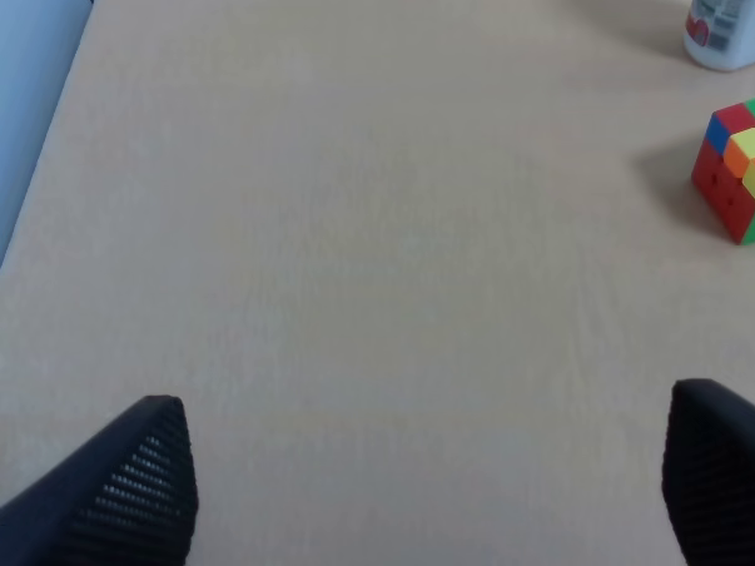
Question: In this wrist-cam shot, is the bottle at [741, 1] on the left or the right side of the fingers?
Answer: Right

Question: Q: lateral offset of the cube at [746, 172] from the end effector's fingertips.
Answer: Right by 17.9 centimeters

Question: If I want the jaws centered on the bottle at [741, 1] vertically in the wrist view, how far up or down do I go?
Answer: Up by 3.4 centimeters

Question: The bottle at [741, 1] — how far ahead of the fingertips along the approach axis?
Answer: 38.8 centimeters

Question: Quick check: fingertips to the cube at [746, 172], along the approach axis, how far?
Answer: 28.8 centimeters

